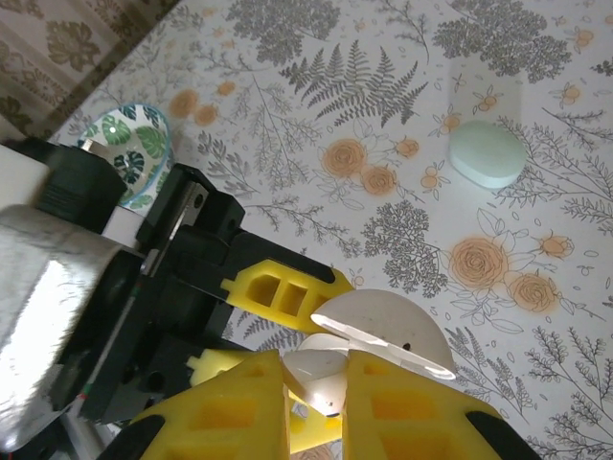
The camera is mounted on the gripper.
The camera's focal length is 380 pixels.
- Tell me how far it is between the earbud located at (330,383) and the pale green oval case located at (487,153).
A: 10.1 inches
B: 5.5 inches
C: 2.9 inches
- A
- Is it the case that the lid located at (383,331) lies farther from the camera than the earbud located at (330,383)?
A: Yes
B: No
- A
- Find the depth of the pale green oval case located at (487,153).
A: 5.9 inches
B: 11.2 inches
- B
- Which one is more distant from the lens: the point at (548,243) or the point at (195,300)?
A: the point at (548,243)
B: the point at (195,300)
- A
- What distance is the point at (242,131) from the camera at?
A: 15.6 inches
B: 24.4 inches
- A
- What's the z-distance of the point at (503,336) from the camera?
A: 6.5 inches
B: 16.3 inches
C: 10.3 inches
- C
